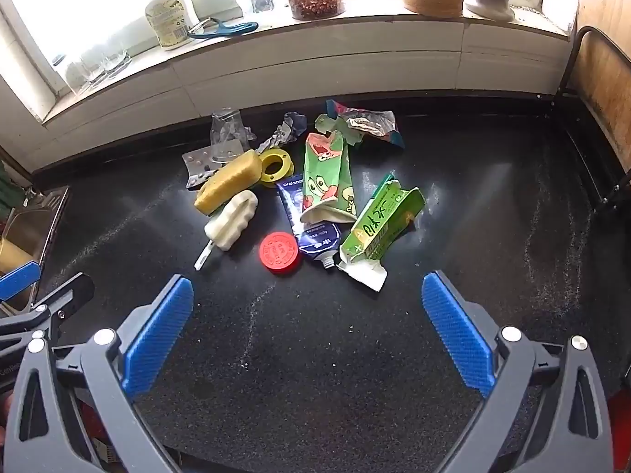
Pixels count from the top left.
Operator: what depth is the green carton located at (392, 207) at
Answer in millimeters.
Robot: 324mm
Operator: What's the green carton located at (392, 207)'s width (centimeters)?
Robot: 5.2cm
